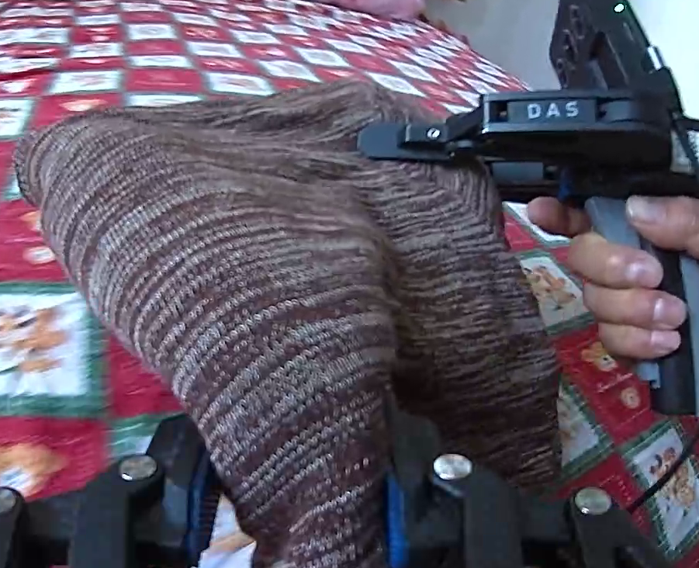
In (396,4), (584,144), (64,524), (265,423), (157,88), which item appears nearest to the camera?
(64,524)

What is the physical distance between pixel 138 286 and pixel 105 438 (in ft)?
0.420

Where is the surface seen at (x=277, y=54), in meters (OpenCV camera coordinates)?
(-0.110, -0.369, 0.696)

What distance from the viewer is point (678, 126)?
0.159 m

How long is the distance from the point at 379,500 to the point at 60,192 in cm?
11.3

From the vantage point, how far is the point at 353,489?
86 millimetres

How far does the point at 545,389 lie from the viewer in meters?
0.193

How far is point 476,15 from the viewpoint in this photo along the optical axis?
77.44 inches

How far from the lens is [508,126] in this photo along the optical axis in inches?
6.65

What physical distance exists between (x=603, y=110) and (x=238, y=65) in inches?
22.14

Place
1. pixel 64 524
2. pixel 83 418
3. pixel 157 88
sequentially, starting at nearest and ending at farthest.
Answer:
pixel 64 524
pixel 83 418
pixel 157 88

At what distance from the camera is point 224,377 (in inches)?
3.53

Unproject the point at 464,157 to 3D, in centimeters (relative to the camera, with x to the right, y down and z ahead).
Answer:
(5.3, -5.7, 20.8)

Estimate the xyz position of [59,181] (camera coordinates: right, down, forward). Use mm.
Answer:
(-81, -28, 114)

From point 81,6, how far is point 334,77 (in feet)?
2.047

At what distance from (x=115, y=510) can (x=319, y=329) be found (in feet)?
0.176

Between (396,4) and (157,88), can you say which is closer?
(157,88)

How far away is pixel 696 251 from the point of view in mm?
167

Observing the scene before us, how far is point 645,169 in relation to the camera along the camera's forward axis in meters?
0.170

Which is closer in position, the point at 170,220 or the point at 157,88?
the point at 170,220

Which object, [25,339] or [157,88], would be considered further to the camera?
[157,88]

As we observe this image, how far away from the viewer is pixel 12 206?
27.9 centimetres
